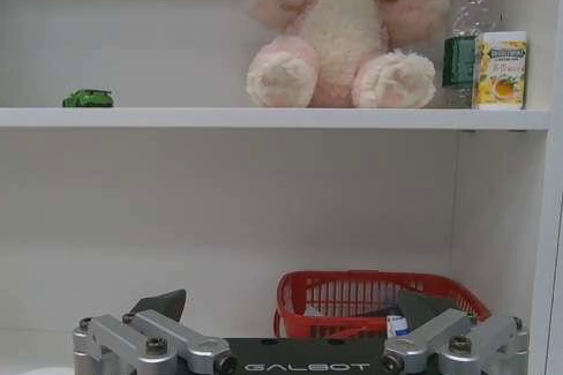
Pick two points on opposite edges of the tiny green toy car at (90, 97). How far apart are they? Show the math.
Real size ≈ 5.0 cm
Edge pixels: (68, 97), (112, 98)
Size in the image = √((112 - 68)² + (98 - 97)²) = 44 px
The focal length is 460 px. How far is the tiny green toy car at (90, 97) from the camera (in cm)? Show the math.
Distance from the camera = focal length · real size / size in the image = 460 · 5.0 / 44 = 52.3 cm
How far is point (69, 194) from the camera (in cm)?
70.7
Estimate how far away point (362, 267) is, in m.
0.692
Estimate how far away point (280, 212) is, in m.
0.689
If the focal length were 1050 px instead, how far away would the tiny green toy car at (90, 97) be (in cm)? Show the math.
Distance from the camera = focal length · real size / size in the image = 1050 · 5.0 / 44 = 119.3 cm
